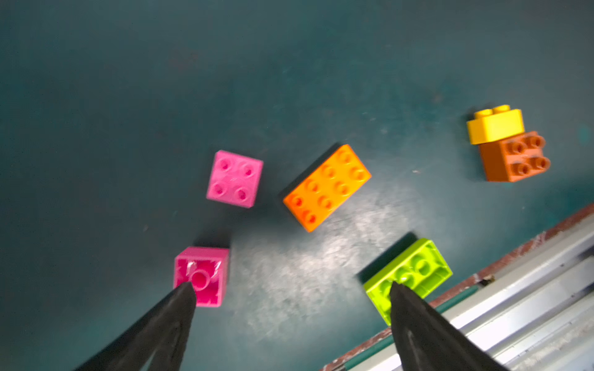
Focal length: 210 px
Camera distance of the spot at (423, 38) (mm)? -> 170
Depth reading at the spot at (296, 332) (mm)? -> 166
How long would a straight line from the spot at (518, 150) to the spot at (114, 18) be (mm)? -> 321
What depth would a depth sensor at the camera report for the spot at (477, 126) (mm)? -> 169
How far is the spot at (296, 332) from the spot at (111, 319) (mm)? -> 141
